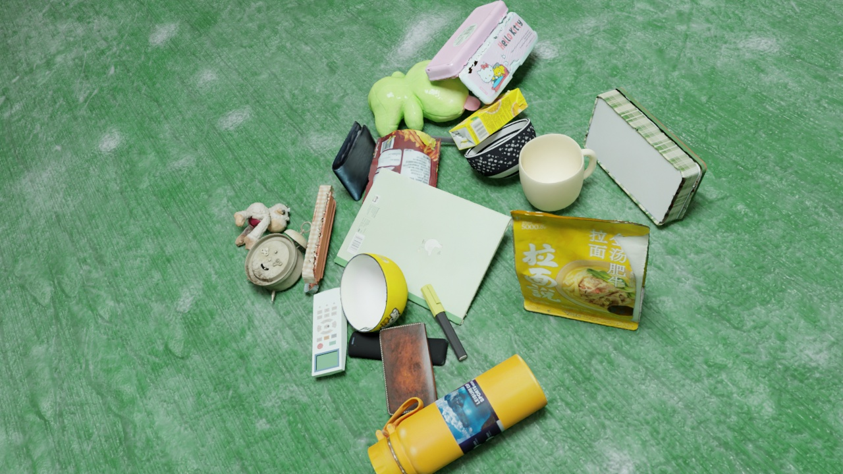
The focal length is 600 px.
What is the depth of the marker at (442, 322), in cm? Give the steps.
Edge pixels: (425, 285), (463, 360)
Real size across the view ~ 12.5 cm
Apparent size = sqrt((463 - 425)**2 + (360 - 285)**2) = 84 px
Distance = focal length * real size / apparent size = 600 * 12.5 / 84 = 89.3 cm
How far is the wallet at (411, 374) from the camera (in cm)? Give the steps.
Edge pixels: (410, 324), (423, 405)
Real size across the view ~ 11.7 cm
Apparent size = sqrt((423 - 410)**2 + (405 - 324)**2) = 82 px
Distance = focal length * real size / apparent size = 600 * 11.7 / 82 = 85.6 cm
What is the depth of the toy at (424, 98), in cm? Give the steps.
Edge pixels: (373, 116), (467, 88)
Real size across the view ~ 18.0 cm
Apparent size = sqrt((467 - 373)**2 + (116 - 88)**2) = 98 px
Distance = focal length * real size / apparent size = 600 * 18.0 / 98 = 110.2 cm
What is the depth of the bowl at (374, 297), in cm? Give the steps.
Edge pixels: (374, 253), (374, 331)
Real size across the view ~ 11.8 cm
Apparent size = 331 - 253 = 78 px
Distance = focal length * real size / apparent size = 600 * 11.8 / 78 = 90.8 cm
